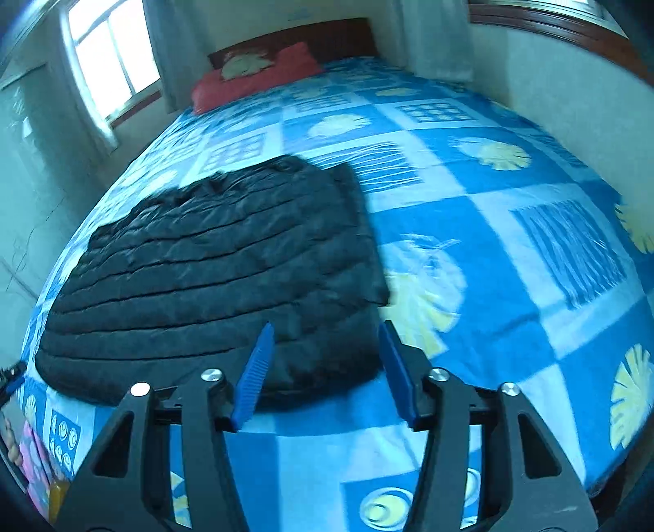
which is nearer, the black jacket seen at (212, 269) or the spot at (455, 119)
Tell me briefly.
It's the black jacket seen at (212, 269).

Tell me if the red pillow seen at (254, 80) is beyond 0.6 metres from the camera.
Yes

How far away from the viewer does the spot at (190, 260) sit? [m] Tell me briefly.
I'd say 0.218 metres.

